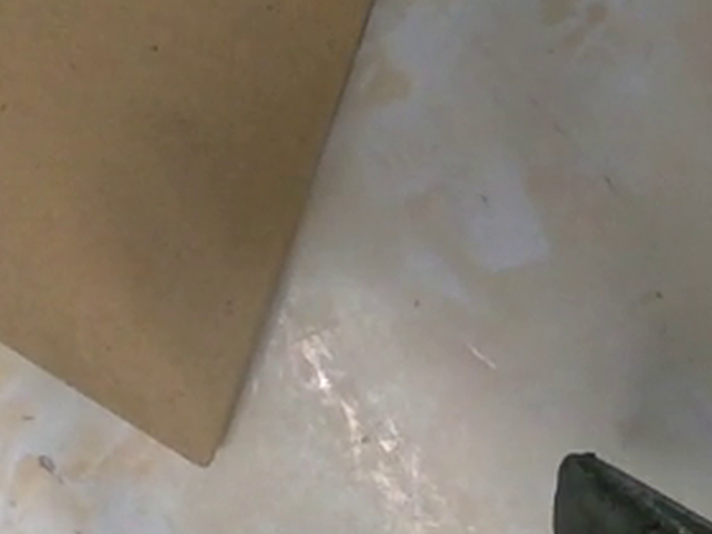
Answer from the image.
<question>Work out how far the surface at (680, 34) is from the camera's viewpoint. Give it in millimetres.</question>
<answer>Maybe 140 mm.</answer>
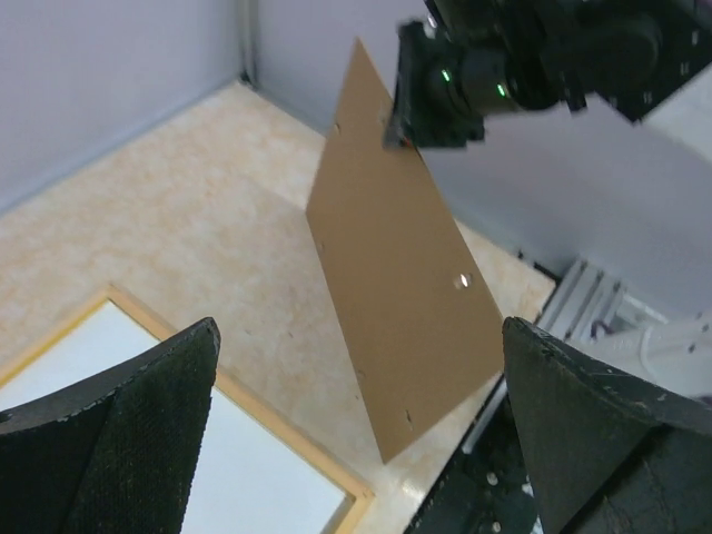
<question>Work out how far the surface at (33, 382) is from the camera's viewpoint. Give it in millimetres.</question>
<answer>Maybe 571 mm.</answer>
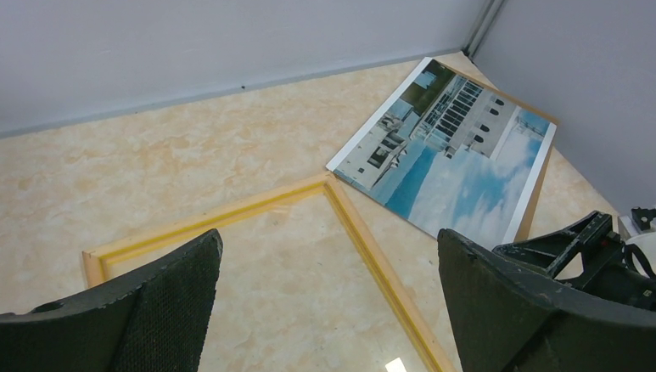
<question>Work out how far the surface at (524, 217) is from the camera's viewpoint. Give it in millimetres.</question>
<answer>Maybe 581 mm.</answer>
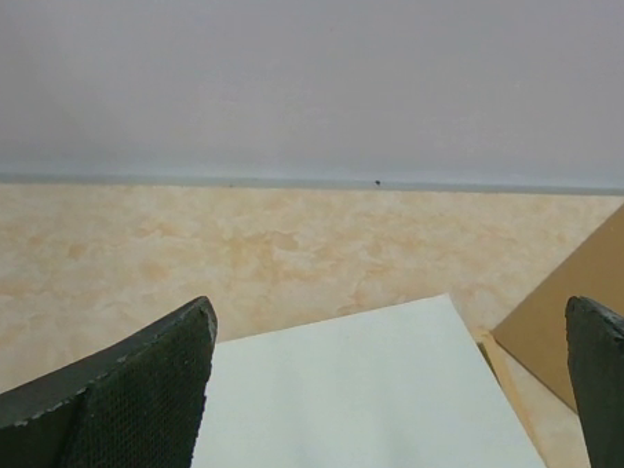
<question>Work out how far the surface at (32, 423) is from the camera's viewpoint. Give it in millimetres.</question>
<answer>Maybe 78 mm.</answer>
